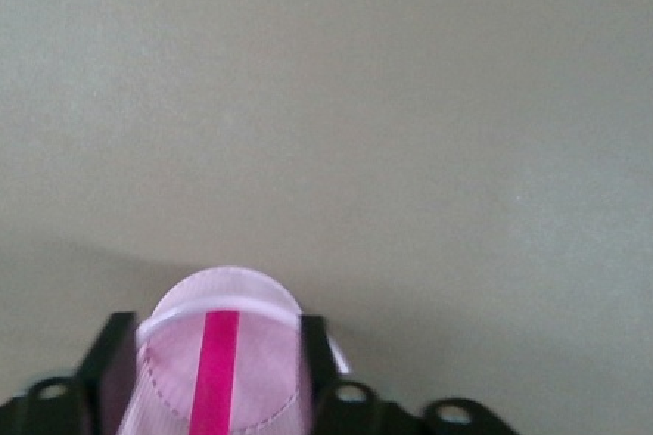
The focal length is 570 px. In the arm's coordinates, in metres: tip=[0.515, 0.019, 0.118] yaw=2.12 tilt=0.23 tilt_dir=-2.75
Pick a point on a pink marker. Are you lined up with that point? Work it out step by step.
Pink marker: at (210, 426)
Going straight down, the gripper lands at: (220, 334)
Error right in the picture ≈ -0.003 m
Error up in the picture ≈ -0.026 m
Picture right, in the arm's axes = (cos(yaw), sin(yaw)) = (cos(2.12), sin(2.12)) = (-0.522, 0.853)
Picture up, in the arm's axes = (-sin(yaw), cos(yaw)) = (-0.853, -0.522)
Move = error right × picture right + error up × picture up = -0.003 × (-0.522, 0.853) + (-0.026) × (-0.853, -0.522) = (0.024, 0.011) m
Target = tip + move = (0.515, 0.019) + (0.024, 0.011) = (0.539, 0.030) m
Distance to move = √(0.024² + 0.011²) = 0.026 m
Lined up (within 0.02 m)? 0.026 ≥ 0.02, so no
